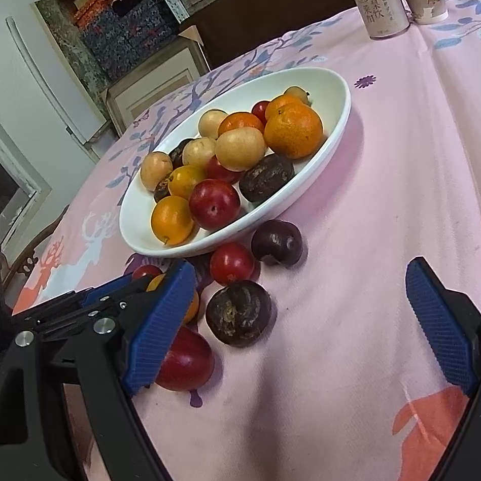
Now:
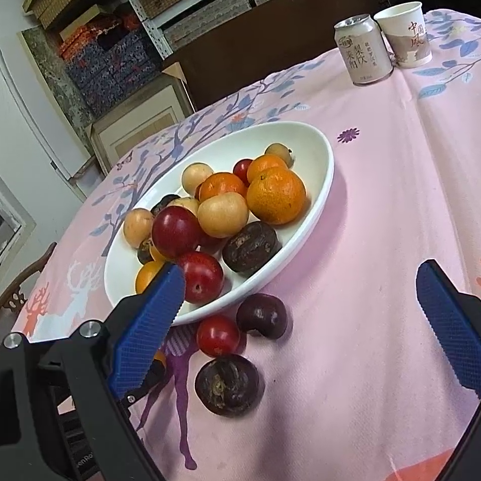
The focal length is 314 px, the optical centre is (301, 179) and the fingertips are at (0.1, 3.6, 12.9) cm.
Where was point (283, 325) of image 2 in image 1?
[298, 251]
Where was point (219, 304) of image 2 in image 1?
[234, 230]
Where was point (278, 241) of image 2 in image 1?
[294, 171]
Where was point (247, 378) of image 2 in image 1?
[259, 303]
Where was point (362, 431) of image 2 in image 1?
[376, 358]
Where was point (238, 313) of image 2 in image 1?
[253, 240]
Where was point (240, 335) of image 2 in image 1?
[254, 262]
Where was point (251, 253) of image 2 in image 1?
[268, 181]
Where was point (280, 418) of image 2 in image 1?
[292, 346]
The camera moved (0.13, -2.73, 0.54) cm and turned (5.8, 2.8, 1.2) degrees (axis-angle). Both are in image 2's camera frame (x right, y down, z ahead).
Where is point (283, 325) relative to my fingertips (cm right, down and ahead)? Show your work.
Match in image 1: (298, 251)
Lens distortion: too large to triangulate
Depth by eye: about 17.5 cm
Right of the camera: about -1.1 cm
Down from the camera: about 8.8 cm
Offset = (right, down, depth) - fingertips = (-1.1, 8.8, 17.5) - (0.1, 3.6, 12.9) = (-1.2, 5.2, 4.6) cm
Between the fingers? no
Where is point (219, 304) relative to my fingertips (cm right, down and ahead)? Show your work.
Match in image 1: (234, 230)
Lens distortion: too large to triangulate
Depth by eye: about 17.5 cm
Right of the camera: about -5.0 cm
Down from the camera: about 7.6 cm
Offset = (right, down, depth) - fingertips = (-5.0, 7.6, 17.5) - (0.1, 3.6, 12.9) = (-5.1, 4.0, 4.6) cm
Between the fingers? no
